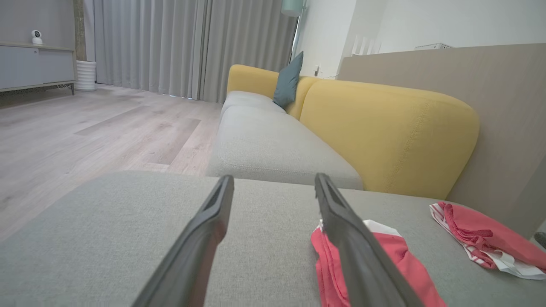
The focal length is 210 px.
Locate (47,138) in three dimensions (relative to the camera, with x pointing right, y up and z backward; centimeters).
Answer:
(-142.0, 15.4, -124.3)

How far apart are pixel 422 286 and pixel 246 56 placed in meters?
3.748

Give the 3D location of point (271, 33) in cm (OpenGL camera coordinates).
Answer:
(-2.9, 209.7, -334.3)

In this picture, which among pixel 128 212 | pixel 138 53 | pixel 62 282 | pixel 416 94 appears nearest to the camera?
pixel 62 282

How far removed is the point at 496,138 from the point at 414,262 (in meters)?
0.732

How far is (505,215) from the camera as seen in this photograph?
0.621m

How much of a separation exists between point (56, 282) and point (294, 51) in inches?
148.61

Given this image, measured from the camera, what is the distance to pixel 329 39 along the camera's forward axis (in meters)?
2.074

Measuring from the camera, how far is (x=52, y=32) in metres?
2.174

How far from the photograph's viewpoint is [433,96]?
67.6 cm

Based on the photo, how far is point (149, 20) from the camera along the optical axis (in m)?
2.982

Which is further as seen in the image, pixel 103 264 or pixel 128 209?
pixel 128 209

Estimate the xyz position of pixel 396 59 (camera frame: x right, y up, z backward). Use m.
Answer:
(0.715, 0.601, -1.183)

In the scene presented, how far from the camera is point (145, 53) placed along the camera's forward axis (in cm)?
314.1

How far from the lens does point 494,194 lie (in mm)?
659

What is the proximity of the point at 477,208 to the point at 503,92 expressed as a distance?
405 mm

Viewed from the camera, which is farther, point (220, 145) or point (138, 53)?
point (138, 53)

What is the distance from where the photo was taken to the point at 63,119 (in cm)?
157.5

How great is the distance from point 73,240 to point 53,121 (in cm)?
191.9

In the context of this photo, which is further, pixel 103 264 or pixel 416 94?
pixel 416 94

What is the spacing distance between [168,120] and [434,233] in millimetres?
2229

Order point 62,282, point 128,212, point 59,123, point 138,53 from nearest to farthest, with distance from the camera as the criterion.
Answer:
1. point 62,282
2. point 128,212
3. point 59,123
4. point 138,53

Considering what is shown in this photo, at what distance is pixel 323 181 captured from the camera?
0.322 feet
